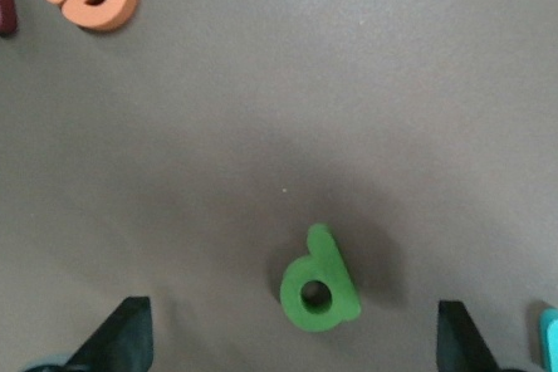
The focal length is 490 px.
how far is the green letter at [317, 284] off the gripper centerline, left or right? Answer in a sentence.
The left/right gap between the gripper fingers and the green letter at [317, 284] measures 6 millimeters right.
In the end effector's frame, where vertically is the green letter at [317, 284] compared with the gripper's line of pointing? Answer in a sentence.
The gripper-frame vertical offset from the gripper line to the green letter at [317, 284] comes out to 8 millimeters up.
If I'm looking through this camera, how far away is the green letter at [317, 284]? Answer in a sentence.
Looking through the camera, the green letter at [317, 284] is about 166 millimeters away.
